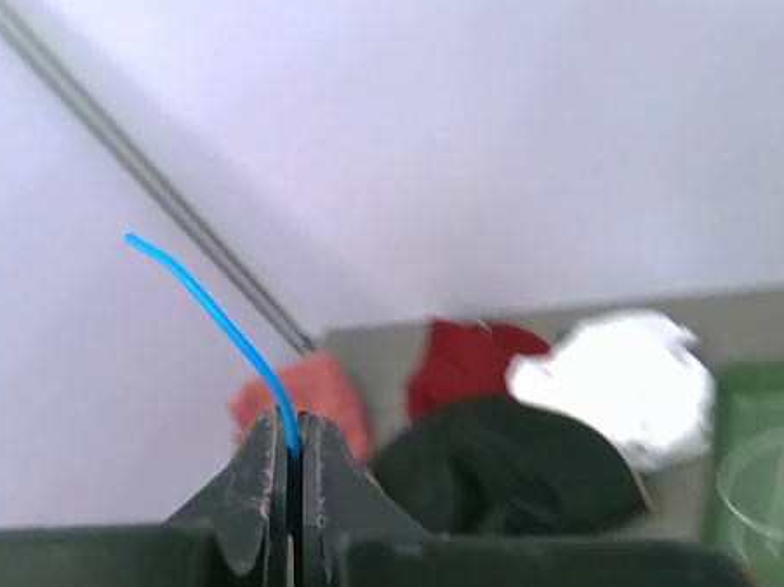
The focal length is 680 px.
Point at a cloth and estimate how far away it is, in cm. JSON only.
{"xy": [468, 356], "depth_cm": 83.4}
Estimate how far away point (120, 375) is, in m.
0.941
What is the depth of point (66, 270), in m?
0.891
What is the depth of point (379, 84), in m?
0.705
